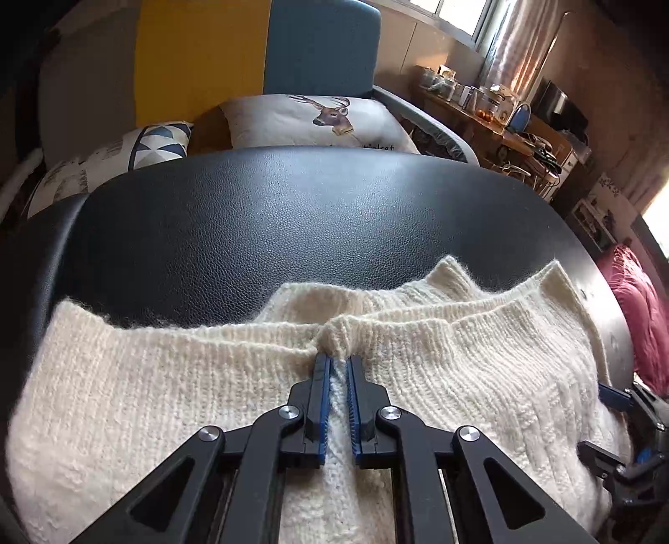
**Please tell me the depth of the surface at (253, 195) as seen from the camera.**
208 millimetres

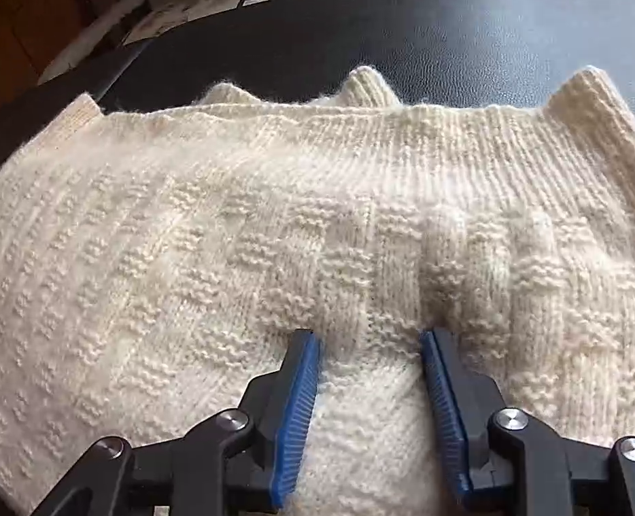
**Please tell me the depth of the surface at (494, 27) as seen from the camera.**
263 millimetres

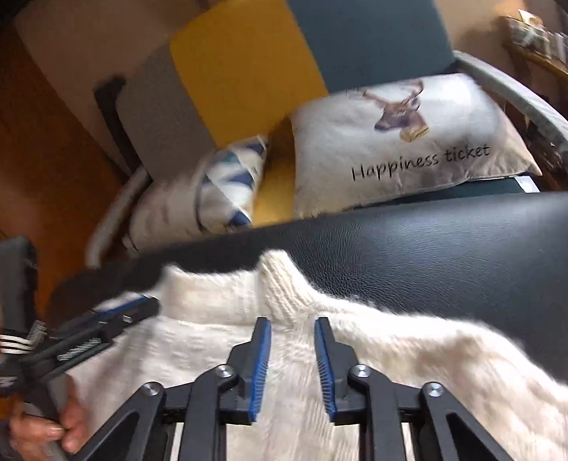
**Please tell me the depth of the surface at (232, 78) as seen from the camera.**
583 millimetres

